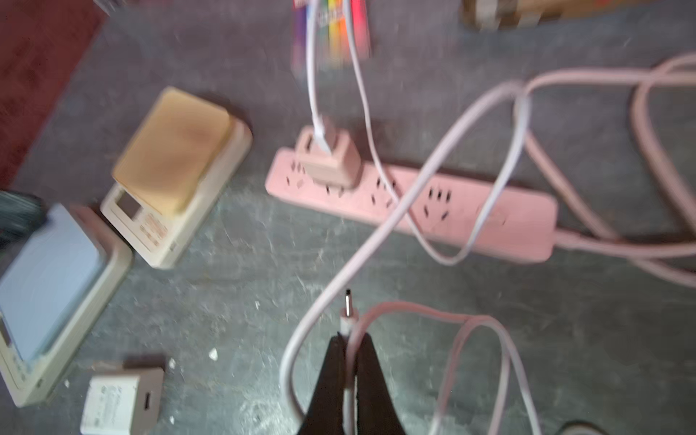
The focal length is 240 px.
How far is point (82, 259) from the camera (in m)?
0.268
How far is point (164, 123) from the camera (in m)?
0.292
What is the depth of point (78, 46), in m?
0.499
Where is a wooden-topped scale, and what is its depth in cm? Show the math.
Position in the image: (177, 169)
Edges: (128, 241), (216, 104)
Apparent size = √((216 - 128)² + (241 - 104)²) = 163 px
True size ≈ 17.7 cm
Distance from the camera = focal length · true size / apparent size = 240 · 17.7 / 163 = 26.1 cm
